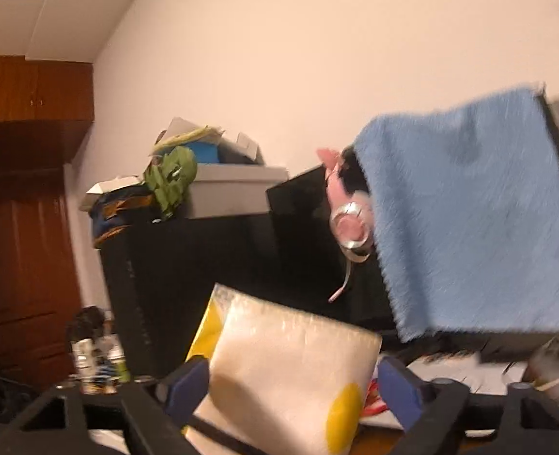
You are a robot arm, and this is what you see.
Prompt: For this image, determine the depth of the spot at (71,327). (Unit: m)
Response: Roughly 1.54m.

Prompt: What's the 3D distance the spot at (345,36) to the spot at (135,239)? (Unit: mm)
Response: About 669mm, straight-line.

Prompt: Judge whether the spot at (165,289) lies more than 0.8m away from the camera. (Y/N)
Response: N

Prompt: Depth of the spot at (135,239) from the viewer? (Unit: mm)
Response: The camera is 617mm from the spot at (135,239).

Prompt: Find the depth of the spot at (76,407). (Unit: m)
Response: It's about 0.07m away.

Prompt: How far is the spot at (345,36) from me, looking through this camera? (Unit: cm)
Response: About 80cm from the camera.

